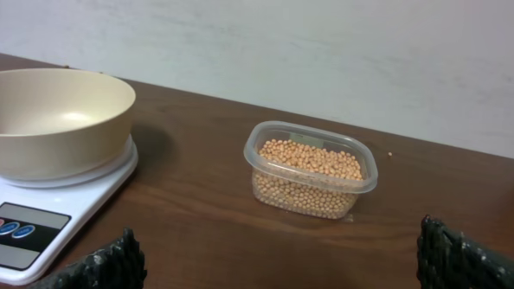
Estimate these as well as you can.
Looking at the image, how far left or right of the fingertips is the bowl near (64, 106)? Left 10.5 in
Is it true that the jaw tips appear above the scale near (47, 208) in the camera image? No
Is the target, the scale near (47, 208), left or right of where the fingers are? Left
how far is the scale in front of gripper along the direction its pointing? About 5.8 in
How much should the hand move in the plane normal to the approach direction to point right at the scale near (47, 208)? Left 8.5 in and down 3.4 in
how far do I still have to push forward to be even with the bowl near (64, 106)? About 10.8 in
